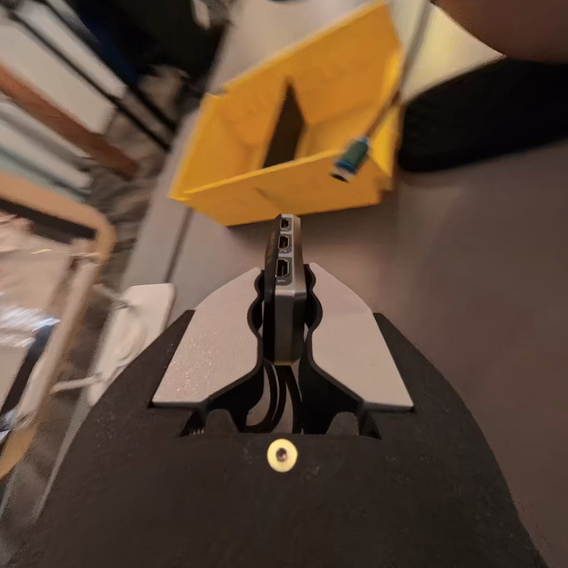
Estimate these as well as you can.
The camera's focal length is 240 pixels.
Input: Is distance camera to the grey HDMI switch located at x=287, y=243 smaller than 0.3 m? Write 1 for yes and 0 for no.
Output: 1
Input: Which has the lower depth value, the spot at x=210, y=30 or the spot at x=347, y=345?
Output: The spot at x=347, y=345
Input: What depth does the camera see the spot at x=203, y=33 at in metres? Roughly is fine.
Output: 1.08 m
